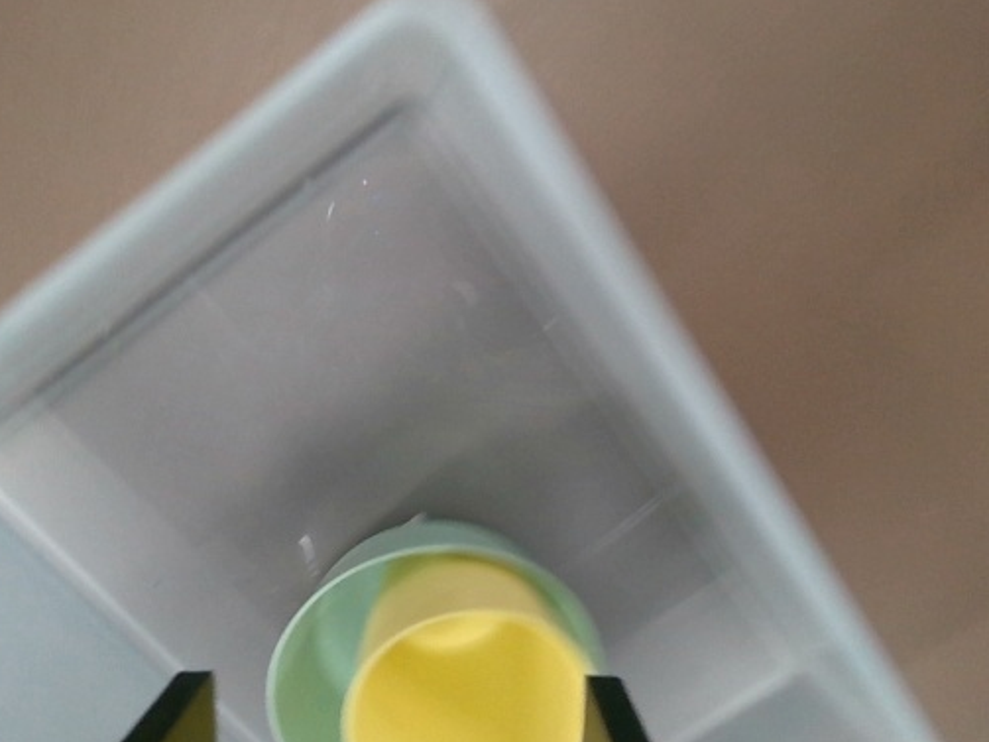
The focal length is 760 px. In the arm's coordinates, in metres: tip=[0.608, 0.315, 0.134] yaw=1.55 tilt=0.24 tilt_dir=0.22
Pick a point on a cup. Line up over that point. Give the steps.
Cup: at (463, 719)
Spot straight below the gripper: (400, 458)
Offset right in the picture ≈ 0.018 m
Offset up in the picture ≈ -0.072 m
Picture right, in the arm's axes = (cos(yaw), sin(yaw)) = (cos(1.55), sin(1.55)) = (0.021, 1.000)
Picture up, in the arm's axes = (-sin(yaw), cos(yaw)) = (-1.000, 0.021)
Move = offset right × picture right + offset up × picture up = 0.018 × (0.021, 1.000) + (-0.072) × (-1.000, 0.021) = (0.072, 0.016) m
New position = tip + move = (0.608, 0.315) + (0.072, 0.016) = (0.680, 0.331) m
Length of the move = √(0.072² + 0.016²) = 0.074 m
Lined up already (within 0.02 m)? 0.074 ≥ 0.02, so no
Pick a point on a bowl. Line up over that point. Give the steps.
Bowl: at (311, 664)
Spot straight below the gripper: (400, 458)
Offset right in the picture ≈ -0.034 m
Offset up in the picture ≈ -0.060 m
Picture right, in the arm's axes = (cos(yaw), sin(yaw)) = (cos(1.55), sin(1.55)) = (0.021, 1.000)
Picture up, in the arm's axes = (-sin(yaw), cos(yaw)) = (-1.000, 0.021)
Move = offset right × picture right + offset up × picture up = -0.034 × (0.021, 1.000) + (-0.060) × (-1.000, 0.021) = (0.059, -0.035) m
New position = tip + move = (0.608, 0.315) + (0.059, -0.035) = (0.667, 0.280) m
Length of the move = √(0.059² + (-0.035)²) = 0.069 m
Lined up already (within 0.02 m)? 0.069 ≥ 0.02, so no
